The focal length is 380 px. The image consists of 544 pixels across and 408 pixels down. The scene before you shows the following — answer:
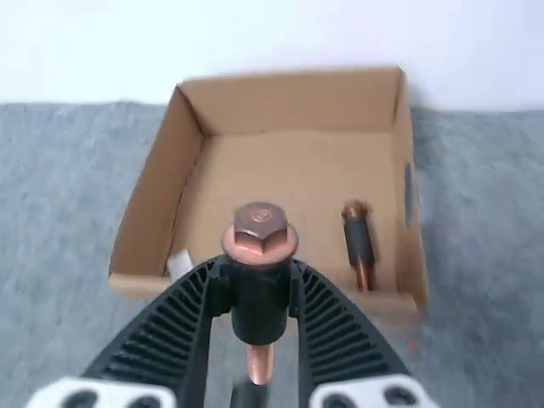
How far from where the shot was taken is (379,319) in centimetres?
22.9

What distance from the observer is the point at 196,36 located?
1.195 feet

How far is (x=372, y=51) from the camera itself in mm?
339

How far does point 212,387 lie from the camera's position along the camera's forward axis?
0.260 metres

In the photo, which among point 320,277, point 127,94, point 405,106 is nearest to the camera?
point 320,277

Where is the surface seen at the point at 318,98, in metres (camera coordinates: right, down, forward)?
(0.033, -0.092, 0.334)

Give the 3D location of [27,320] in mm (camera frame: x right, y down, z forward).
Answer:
(-202, 93, 307)

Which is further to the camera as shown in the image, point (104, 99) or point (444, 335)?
point (104, 99)

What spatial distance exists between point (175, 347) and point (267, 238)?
3.5 centimetres

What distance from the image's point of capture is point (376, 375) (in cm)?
8.3

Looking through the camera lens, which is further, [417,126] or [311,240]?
[417,126]

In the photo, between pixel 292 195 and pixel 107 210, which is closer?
pixel 292 195

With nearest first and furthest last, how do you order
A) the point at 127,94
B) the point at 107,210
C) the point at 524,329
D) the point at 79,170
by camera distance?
1. the point at 524,329
2. the point at 107,210
3. the point at 79,170
4. the point at 127,94

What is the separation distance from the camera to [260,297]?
0.113 meters

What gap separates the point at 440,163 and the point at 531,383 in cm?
17.5

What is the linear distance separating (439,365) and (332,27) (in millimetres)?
273

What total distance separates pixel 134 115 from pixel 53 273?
18.8 centimetres

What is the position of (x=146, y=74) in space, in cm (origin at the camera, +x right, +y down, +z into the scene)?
(-14.4, -14.0, 41.6)

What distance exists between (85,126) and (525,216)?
0.436m

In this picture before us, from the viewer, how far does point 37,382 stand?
0.279m

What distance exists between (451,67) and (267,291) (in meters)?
0.307

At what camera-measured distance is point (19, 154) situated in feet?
1.373

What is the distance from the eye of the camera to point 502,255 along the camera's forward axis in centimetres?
27.9
